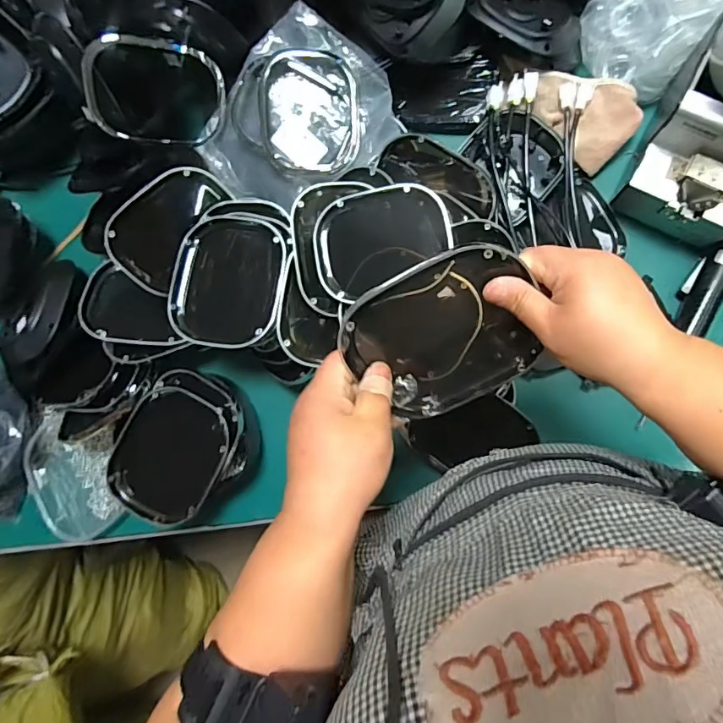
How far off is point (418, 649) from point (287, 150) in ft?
1.721

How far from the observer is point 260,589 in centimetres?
29.8

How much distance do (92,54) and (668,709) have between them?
67.9 cm

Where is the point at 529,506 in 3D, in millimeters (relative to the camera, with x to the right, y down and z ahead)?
(101, 84, 284)

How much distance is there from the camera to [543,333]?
11.60 inches

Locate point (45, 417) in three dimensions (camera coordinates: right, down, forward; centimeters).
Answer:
(-39.7, 6.3, 67.4)

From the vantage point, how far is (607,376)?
0.279m

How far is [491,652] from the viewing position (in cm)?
21.0

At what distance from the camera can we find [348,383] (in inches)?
13.37

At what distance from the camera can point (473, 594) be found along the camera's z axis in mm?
245

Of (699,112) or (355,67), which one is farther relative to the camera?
(355,67)

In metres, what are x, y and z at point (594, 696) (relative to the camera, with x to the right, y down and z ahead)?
(0.085, 0.119, 0.178)

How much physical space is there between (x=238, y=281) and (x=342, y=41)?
30.7cm

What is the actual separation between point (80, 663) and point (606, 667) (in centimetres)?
116.1

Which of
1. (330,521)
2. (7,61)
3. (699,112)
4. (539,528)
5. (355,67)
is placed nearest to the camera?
(539,528)

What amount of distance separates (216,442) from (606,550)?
0.425 m

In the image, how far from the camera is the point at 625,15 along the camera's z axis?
0.480 meters

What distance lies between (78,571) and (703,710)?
1204mm

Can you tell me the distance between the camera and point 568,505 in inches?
10.60

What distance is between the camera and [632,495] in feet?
0.880

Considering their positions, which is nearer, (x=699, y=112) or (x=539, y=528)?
(x=539, y=528)

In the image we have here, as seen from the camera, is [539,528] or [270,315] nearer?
[539,528]

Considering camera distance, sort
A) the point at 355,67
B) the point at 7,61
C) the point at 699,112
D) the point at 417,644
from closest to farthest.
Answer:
the point at 417,644 < the point at 699,112 < the point at 355,67 < the point at 7,61
